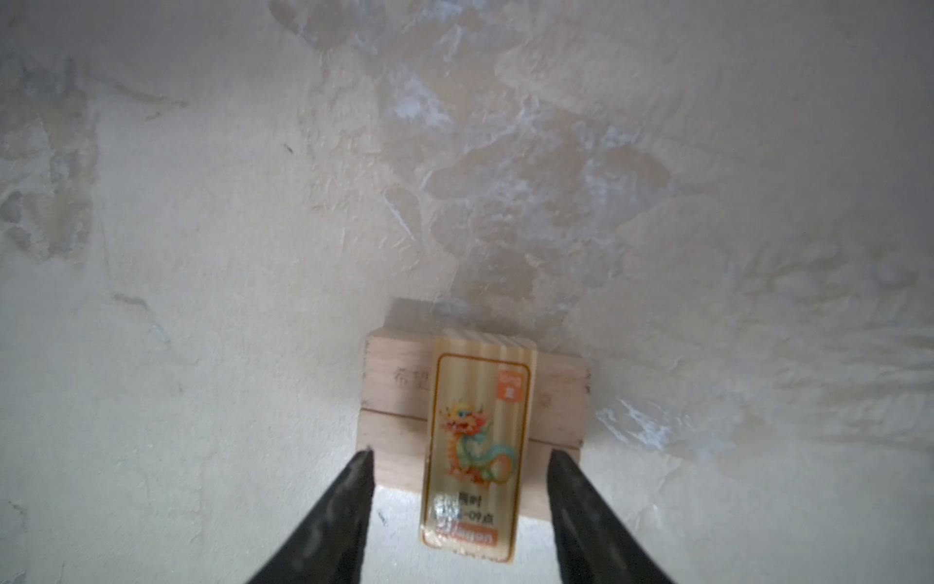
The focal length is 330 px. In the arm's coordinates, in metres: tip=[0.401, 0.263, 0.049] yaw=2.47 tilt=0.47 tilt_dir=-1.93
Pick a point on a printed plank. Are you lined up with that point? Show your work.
Printed plank: pixel (475, 444)
Where the gripper would land: (459, 470)
Offset right in the image ≈ 0.004 m
Offset up in the image ≈ 0.007 m
Image right, in the arm's axes = (cos(yaw), sin(yaw)) = (cos(2.47), sin(2.47)) = (-0.783, 0.622)
Image up, in the arm's axes = (-sin(yaw), cos(yaw)) = (-0.622, -0.783)
Move = offset right × image right + offset up × image up = 0.004 × (-0.783, 0.622) + 0.007 × (-0.622, -0.783) = (-0.007, -0.003) m
Target = tip + move = (0.401, 0.263) + (-0.007, -0.003) = (0.394, 0.260) m
Distance to move = √((-0.007)² + (-0.003)²) = 0.008 m
Lined up (within 0.02 m)? 0.008 < 0.02, so yes
